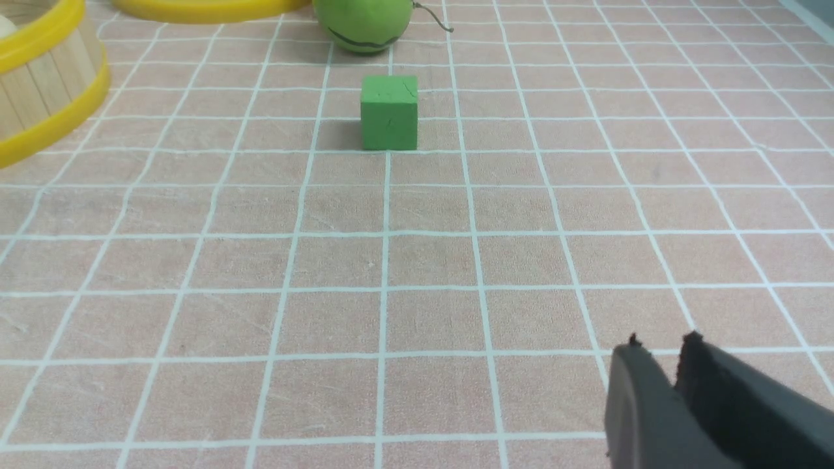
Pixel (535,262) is 0.000 m above the tabletop.
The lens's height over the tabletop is 0.216 m.
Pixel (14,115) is 0.027 m above the tabletop.
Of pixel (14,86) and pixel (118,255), pixel (118,255) is lower.
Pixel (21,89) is 0.039 m above the tabletop.
